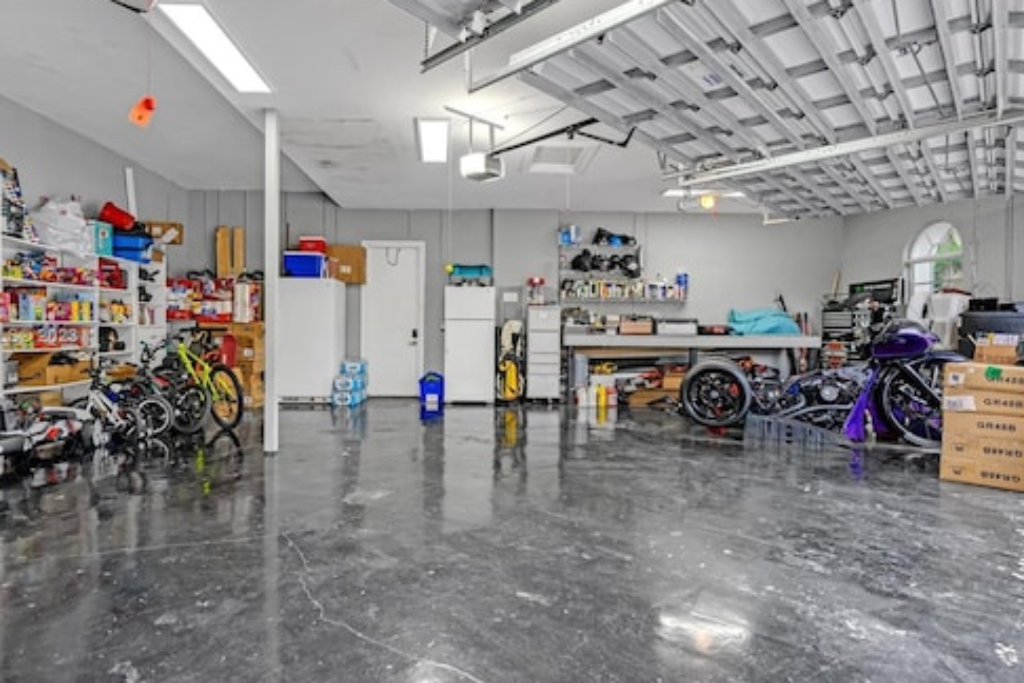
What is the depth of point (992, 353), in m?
4.740
